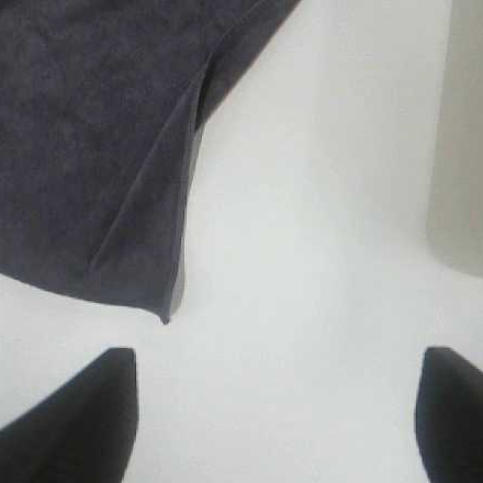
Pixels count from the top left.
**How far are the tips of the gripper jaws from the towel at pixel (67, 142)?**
32.1 cm

